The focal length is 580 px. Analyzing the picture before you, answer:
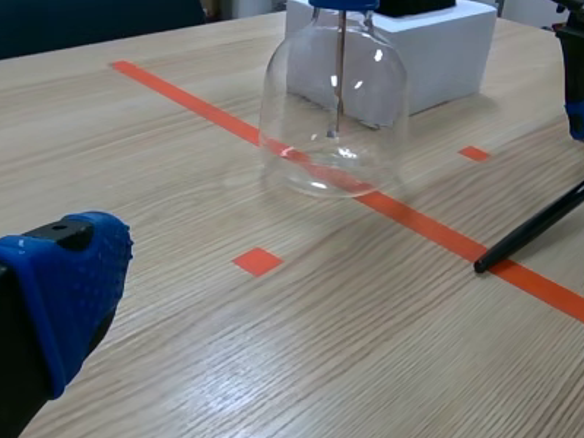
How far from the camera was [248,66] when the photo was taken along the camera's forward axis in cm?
57.3

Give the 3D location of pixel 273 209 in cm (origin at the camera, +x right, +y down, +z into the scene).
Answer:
(-1.1, -0.5, 35.1)

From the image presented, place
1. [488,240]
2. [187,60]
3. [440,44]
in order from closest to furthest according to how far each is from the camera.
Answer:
[488,240] < [440,44] < [187,60]

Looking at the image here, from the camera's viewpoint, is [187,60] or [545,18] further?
[545,18]

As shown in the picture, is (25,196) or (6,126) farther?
(6,126)

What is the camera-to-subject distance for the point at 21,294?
85mm

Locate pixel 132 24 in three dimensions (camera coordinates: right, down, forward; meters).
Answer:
(-0.188, -0.230, 0.691)

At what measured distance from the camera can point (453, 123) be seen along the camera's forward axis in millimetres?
484

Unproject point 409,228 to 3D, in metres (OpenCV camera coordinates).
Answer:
(0.070, 0.006, 0.342)

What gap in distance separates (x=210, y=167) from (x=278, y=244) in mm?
98

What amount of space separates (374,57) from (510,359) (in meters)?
0.184

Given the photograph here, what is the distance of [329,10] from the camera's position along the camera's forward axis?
32.6 cm

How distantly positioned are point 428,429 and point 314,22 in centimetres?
23.1

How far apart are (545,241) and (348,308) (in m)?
0.142

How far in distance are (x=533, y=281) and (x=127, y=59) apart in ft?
1.417

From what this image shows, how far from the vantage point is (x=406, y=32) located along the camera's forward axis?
43.6cm

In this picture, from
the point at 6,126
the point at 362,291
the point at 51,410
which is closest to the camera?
the point at 51,410

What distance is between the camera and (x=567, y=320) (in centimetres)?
27.9

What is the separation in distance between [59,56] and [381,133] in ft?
1.195

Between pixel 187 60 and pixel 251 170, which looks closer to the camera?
pixel 251 170

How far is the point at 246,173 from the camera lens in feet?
1.274

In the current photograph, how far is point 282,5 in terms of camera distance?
249.9 cm

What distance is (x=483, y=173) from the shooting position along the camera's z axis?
410 mm
